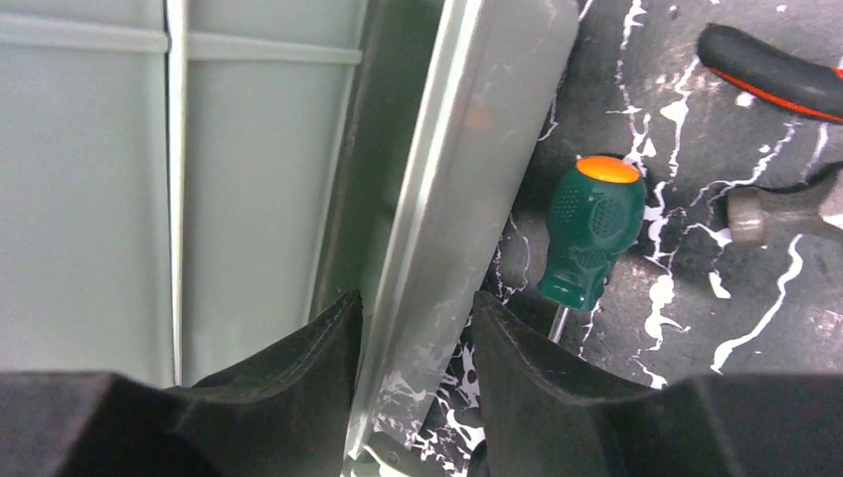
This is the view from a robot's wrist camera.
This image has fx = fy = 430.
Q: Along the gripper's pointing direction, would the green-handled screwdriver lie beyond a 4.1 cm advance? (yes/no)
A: No.
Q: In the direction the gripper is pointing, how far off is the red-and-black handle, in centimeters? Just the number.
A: 3.6
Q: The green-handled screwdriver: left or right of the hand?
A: right
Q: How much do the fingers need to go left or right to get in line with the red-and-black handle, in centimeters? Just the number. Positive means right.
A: 10.3
